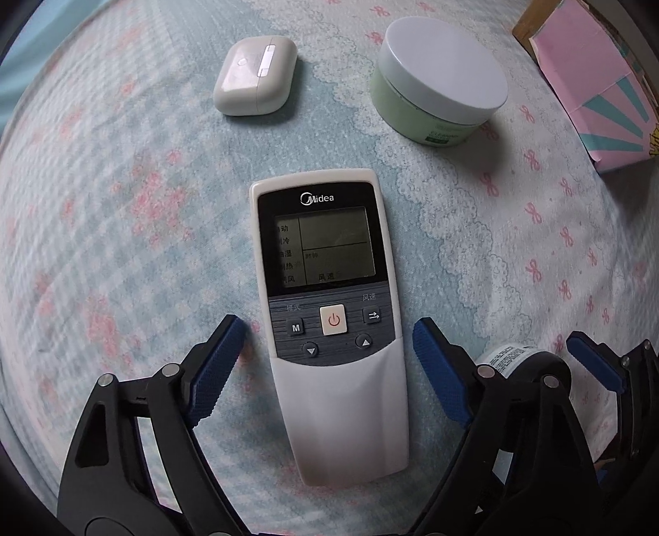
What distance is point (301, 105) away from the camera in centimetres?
12.2

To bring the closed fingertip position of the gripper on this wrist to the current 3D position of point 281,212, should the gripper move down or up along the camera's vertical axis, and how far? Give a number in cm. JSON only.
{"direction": "up", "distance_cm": 5.1}

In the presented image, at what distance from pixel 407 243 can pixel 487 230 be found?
0.166ft

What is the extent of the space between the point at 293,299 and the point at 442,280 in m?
0.07

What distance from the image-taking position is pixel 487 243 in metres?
0.12

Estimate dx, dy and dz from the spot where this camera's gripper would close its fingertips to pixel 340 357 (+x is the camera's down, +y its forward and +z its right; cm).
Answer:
(0.7, -3.4, 0.4)

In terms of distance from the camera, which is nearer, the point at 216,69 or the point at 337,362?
the point at 337,362

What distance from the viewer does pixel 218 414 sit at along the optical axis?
0.11 metres

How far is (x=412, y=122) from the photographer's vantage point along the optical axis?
0.362 ft

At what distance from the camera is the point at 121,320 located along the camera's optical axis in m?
0.11

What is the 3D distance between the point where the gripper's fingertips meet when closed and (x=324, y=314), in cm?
3.5

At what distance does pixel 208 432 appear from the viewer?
105 millimetres

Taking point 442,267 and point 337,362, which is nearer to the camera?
point 337,362

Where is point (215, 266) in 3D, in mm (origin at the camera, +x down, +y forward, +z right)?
(7, 114, -55)

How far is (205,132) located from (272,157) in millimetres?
44

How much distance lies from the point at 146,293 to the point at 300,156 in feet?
0.36

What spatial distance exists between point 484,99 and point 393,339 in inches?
4.55

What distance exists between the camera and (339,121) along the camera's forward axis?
122 mm

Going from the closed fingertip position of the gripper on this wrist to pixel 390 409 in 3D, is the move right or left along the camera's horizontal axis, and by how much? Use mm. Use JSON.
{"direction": "right", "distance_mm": 27}

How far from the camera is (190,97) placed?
0.12 meters

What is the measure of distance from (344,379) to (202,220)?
0.10 meters

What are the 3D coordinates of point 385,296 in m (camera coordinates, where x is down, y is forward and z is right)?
(0.018, 0.101, 0.022)

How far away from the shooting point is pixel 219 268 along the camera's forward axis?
0.373 ft

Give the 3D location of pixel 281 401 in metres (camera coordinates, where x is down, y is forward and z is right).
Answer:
(0.063, 0.093, -0.021)
